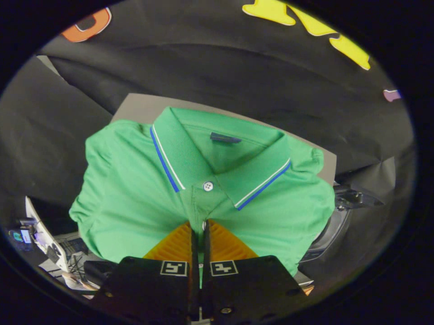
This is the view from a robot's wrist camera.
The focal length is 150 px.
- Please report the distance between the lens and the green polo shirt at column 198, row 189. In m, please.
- Around 0.151 m
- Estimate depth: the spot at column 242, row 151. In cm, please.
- Around 16.9 cm
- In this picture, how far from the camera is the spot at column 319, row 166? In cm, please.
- Around 16.7 cm
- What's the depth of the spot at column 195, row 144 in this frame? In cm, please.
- Around 15.9 cm
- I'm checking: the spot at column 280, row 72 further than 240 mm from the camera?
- Yes
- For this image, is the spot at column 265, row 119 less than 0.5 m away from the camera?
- No
